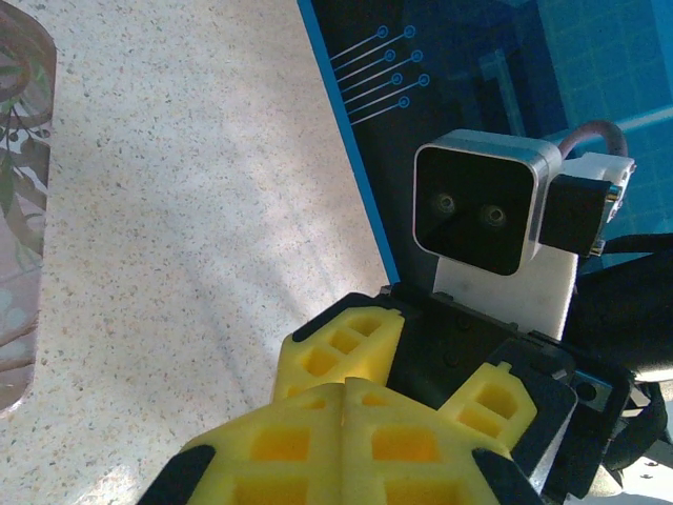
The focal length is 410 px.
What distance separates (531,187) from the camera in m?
0.12

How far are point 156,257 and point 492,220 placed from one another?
260 mm

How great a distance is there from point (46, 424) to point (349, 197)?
456 millimetres

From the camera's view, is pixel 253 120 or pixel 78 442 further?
pixel 253 120

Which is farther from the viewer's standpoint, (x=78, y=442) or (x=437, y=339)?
(x=78, y=442)

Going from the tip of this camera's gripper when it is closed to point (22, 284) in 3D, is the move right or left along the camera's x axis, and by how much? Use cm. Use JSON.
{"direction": "left", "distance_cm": 12.7}

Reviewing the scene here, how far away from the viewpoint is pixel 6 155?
0.17 m

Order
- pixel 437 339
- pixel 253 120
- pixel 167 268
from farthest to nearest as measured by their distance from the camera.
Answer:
1. pixel 253 120
2. pixel 167 268
3. pixel 437 339

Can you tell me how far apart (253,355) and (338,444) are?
32.9cm

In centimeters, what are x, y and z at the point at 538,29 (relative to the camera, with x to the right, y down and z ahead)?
(26.9, -29.5, 53.8)

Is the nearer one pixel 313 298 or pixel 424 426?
pixel 424 426

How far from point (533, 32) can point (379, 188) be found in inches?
12.16

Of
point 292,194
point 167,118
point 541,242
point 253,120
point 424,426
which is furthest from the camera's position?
point 292,194

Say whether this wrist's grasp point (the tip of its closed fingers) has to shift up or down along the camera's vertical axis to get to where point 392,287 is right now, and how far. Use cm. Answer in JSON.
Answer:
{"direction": "up", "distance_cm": 2.0}

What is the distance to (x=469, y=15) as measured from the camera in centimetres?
57.0

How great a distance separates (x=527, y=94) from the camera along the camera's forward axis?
564mm

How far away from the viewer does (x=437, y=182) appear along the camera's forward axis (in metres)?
0.14

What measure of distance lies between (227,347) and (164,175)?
0.507 ft

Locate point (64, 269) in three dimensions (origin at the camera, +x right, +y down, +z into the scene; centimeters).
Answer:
(-17.1, 1.1, 25.6)

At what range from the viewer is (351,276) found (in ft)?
1.85

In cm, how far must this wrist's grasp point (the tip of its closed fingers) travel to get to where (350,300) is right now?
6.3

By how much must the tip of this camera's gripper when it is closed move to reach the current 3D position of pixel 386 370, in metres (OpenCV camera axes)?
(0.016, 0.008, 0.051)

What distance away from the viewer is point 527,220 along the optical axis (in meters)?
0.13

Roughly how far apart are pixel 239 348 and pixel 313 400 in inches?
11.85

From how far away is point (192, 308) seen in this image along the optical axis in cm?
33.2

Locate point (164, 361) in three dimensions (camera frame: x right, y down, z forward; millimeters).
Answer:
(-127, 81, 300)

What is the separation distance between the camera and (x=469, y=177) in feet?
0.44
